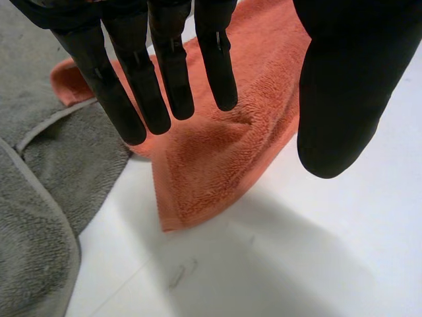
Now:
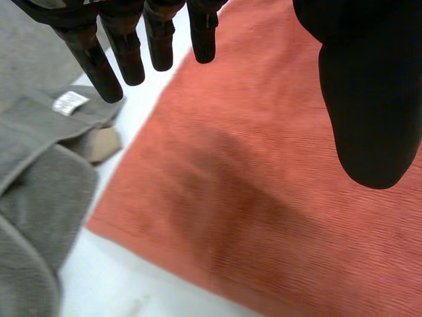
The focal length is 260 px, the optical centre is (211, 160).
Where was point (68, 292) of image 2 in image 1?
[91, 255]
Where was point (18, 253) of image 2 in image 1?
[39, 204]
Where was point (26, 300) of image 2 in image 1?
[42, 254]
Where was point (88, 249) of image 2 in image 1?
[119, 210]
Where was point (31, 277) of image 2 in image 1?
[52, 230]
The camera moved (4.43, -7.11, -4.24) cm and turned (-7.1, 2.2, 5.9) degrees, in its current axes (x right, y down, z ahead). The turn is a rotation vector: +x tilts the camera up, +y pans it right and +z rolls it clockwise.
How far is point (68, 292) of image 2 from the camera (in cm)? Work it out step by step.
In image 1: (91, 255)
Lens distortion: small
With the camera's turn undone = (91, 255) rotated by (7.1, -2.2, -5.9) degrees = (92, 233)
Disparity in y = 233 - 292 = -59 px
Pixels from centre = 233 - 160 = 73 px
Depth = (focal length * move down - pixels from centre * move ahead) / disparity = (260 * (-7.11) - 73 * (-4.24)) / (-59) = (-1848.6 - (-309.52)) / (-59) = -1539.08 / (-59) = 26.1 cm
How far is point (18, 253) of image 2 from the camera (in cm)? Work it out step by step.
In image 1: (39, 204)
Lens distortion: small
With the camera's turn undone = (39, 204) rotated by (7.1, -2.2, -5.9) degrees = (31, 190)
Disparity in y = 190 - 253 = -63 px
Pixels from centre = 190 - 160 = 30 px
Depth = (focal length * move down - pixels from centre * move ahead) / disparity = (260 * (-7.11) - 30 * (-4.24)) / (-63) = (-1848.6 - (-127.2)) / (-63) = -1721.4 / (-63) = 27.3 cm
